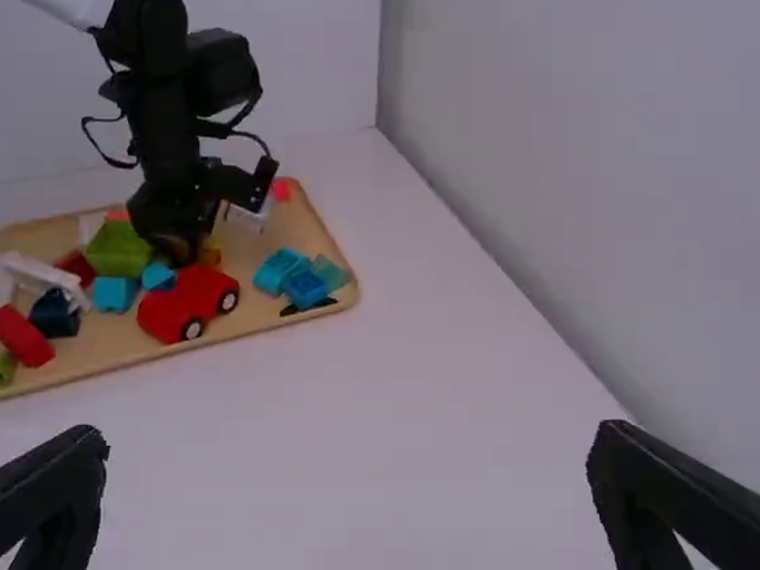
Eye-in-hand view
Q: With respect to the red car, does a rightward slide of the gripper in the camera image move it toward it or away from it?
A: away from it
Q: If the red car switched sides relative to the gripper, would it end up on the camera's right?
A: yes
